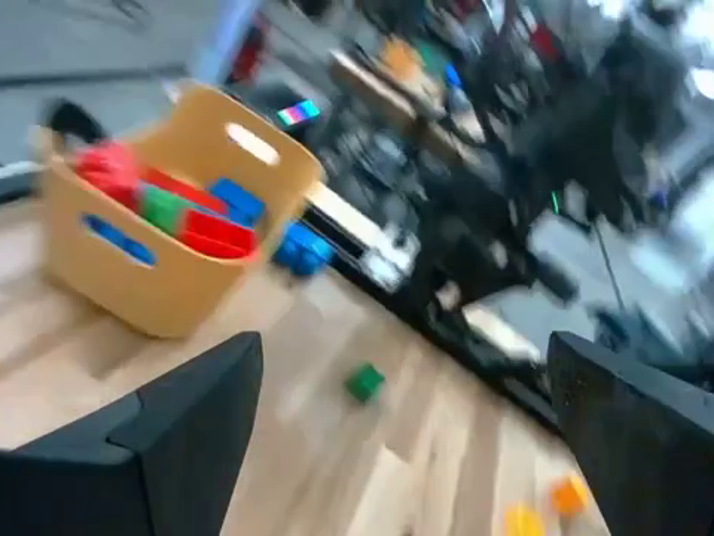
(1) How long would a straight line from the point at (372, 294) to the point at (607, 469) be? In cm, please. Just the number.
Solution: 56.2
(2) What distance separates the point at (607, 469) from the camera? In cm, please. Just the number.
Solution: 8.3
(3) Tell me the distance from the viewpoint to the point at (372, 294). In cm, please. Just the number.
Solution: 64.4
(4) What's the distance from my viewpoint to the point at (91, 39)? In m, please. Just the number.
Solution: 2.593
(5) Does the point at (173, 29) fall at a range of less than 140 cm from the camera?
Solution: No
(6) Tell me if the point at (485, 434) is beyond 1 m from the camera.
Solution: No
